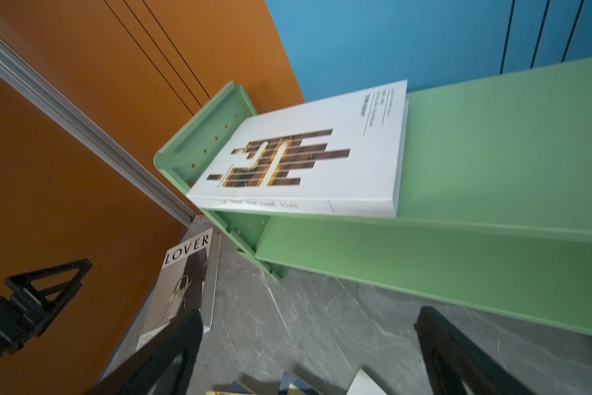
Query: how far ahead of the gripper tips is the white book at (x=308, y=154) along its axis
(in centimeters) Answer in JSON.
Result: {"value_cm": 18.5}
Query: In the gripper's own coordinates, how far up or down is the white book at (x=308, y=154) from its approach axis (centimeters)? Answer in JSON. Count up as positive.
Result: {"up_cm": 0.9}
